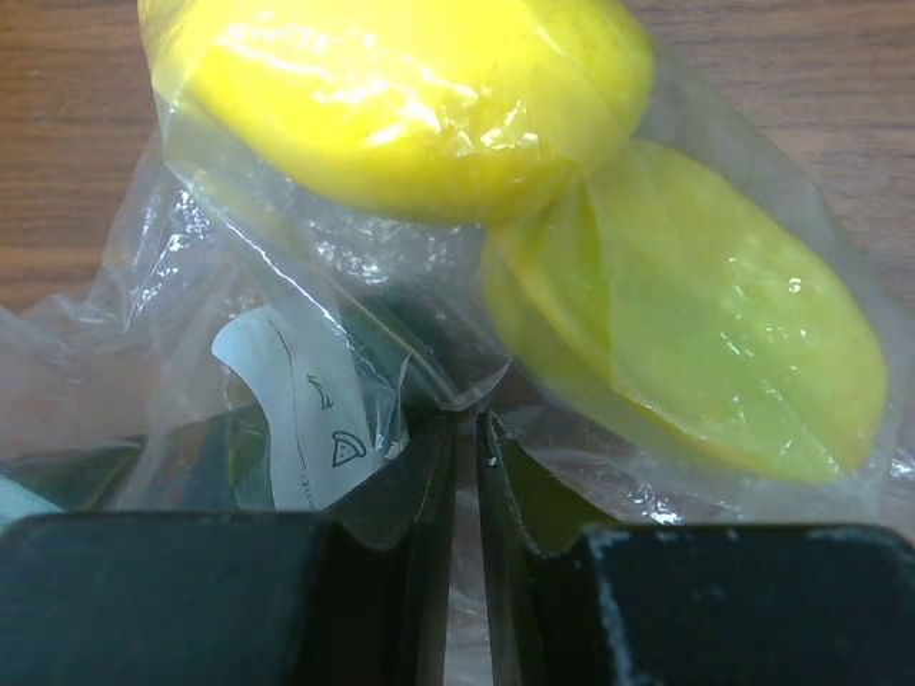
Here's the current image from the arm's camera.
To fit around the yellow fruit at pixel x=681, y=320, the fingers should spread 5.6 cm.
The estimate for the length of the yellow fruit at pixel x=681, y=320 is 8.5 cm.
